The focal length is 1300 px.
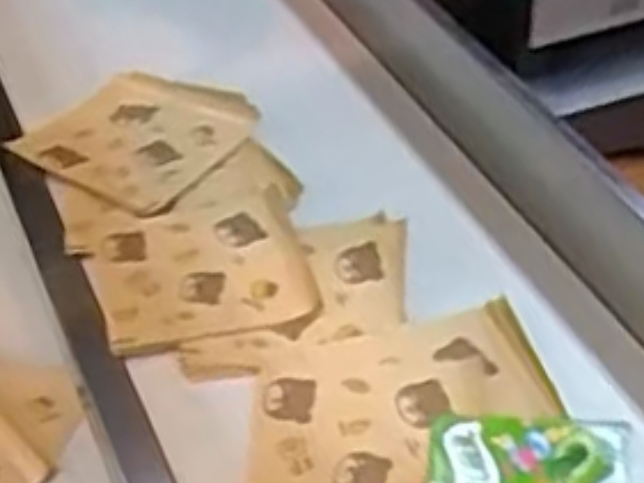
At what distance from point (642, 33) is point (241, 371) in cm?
43.1

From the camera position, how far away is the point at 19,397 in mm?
992

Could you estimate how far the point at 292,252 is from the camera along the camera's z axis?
910 mm

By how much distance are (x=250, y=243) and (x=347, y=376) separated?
0.498ft

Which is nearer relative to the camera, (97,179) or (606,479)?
(606,479)

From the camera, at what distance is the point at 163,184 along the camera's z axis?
1000 millimetres

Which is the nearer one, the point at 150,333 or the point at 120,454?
the point at 150,333

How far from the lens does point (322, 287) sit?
88.6 cm

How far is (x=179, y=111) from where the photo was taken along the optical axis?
3.531 feet

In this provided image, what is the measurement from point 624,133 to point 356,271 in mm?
318

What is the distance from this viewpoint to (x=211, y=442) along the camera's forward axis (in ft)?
2.55

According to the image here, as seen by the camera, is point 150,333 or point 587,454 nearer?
point 587,454

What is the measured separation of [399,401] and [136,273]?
22.1cm

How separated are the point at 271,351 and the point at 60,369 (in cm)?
24.5

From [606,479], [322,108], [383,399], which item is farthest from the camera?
[322,108]

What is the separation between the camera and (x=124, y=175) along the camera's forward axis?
1.01 meters

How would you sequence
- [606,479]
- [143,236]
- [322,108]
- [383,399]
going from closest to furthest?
[606,479] < [383,399] < [143,236] < [322,108]

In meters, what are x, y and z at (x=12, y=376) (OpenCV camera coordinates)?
(-0.243, 0.106, 1.012)

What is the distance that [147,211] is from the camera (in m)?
0.97

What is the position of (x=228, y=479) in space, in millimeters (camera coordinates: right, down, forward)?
(-54, 138, 749)

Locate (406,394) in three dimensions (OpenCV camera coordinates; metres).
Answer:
(0.052, 0.094, 0.800)

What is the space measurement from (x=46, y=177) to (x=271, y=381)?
288mm

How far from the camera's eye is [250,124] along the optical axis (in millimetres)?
1048
